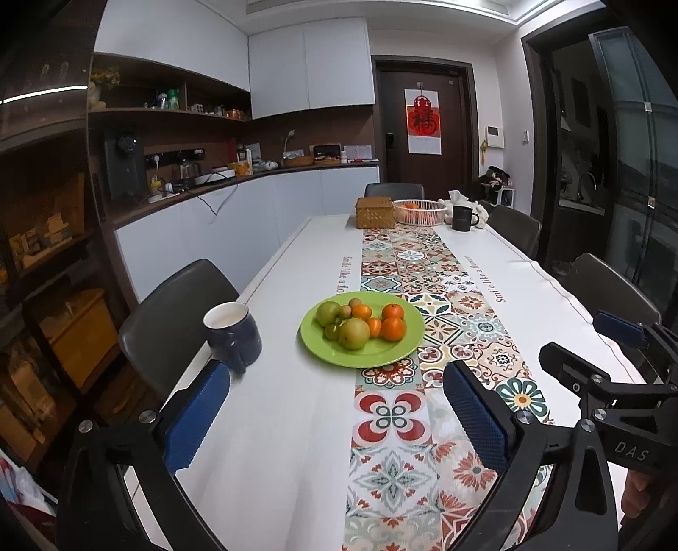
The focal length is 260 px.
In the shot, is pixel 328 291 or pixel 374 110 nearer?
pixel 328 291

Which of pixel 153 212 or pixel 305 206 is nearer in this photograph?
pixel 153 212

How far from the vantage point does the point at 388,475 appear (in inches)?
9.08

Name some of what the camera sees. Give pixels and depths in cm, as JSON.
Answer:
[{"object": "pear", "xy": [354, 334], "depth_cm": 40.3}, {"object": "wicker box", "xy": [375, 213], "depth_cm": 102.0}, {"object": "green plate", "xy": [403, 348], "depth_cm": 39.6}, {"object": "black mug", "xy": [463, 218], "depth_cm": 95.4}, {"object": "dark blue mug", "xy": [233, 335], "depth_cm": 36.7}]

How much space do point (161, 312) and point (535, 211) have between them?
2295mm

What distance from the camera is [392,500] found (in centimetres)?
20.1

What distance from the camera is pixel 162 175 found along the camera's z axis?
4.047 ft

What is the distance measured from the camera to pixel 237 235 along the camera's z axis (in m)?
1.513

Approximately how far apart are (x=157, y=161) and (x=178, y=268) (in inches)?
30.45

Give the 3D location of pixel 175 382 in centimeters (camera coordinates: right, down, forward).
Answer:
(-29.5, 17.4, 39.1)

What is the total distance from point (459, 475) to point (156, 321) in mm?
548

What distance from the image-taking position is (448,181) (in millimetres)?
2268

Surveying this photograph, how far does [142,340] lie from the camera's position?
1.205 ft

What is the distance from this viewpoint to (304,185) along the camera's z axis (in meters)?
2.028

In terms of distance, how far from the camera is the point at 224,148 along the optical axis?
1920 millimetres

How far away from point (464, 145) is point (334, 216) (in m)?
1.793

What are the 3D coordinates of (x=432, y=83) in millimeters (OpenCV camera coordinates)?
(929, -1973, 1813)

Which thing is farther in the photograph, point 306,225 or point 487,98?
point 487,98
